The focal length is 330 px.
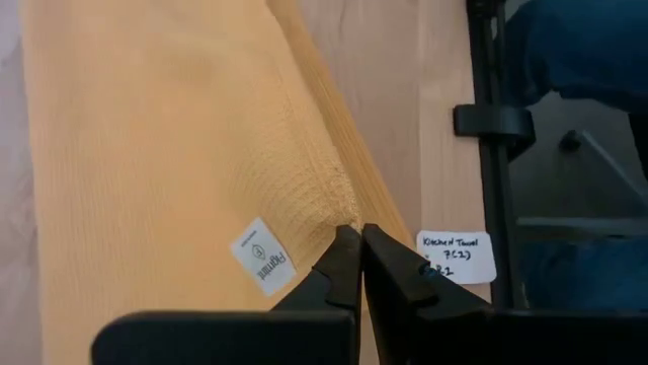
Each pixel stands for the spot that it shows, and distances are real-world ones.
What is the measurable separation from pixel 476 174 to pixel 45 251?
308 millimetres

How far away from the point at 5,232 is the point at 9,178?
0.04 metres

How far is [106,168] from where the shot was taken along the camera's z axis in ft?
0.76

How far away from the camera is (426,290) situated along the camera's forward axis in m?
0.06

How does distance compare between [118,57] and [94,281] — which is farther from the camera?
[118,57]

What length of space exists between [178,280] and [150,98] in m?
0.14

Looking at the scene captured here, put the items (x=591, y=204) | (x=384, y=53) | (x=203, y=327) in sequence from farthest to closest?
1. (x=591, y=204)
2. (x=384, y=53)
3. (x=203, y=327)

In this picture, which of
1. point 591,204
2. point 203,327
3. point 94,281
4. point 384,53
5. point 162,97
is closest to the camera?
point 203,327

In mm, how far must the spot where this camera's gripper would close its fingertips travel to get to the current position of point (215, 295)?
130

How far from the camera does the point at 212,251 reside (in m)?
0.21

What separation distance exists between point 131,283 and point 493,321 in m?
0.23

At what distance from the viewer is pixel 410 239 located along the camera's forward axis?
229 millimetres

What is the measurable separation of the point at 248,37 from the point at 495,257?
0.765ft

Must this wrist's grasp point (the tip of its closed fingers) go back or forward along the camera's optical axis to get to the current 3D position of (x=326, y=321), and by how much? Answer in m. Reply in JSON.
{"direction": "back", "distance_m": 0.075}

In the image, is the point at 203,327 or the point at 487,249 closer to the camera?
the point at 203,327

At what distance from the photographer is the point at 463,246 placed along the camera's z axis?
228 millimetres

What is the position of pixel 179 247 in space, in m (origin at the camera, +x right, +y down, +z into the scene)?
(-0.096, 0.041, 0.213)

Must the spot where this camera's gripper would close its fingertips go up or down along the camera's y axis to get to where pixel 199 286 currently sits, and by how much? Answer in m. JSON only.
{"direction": "down", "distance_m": 0.044}

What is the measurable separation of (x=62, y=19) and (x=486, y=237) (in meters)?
0.37

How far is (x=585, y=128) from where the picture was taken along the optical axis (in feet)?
3.47

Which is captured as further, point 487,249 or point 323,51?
point 323,51

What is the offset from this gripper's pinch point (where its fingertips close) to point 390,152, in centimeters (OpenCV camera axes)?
(4.0, -4.5, 14.7)

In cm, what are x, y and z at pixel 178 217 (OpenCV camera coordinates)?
(-10.0, 2.1, 22.0)

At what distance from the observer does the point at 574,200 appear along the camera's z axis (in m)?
0.97

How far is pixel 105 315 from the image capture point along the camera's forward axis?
20.2 cm

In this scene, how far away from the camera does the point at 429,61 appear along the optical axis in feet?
0.95

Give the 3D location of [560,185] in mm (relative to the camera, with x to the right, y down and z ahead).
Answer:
(714, -2, 993)
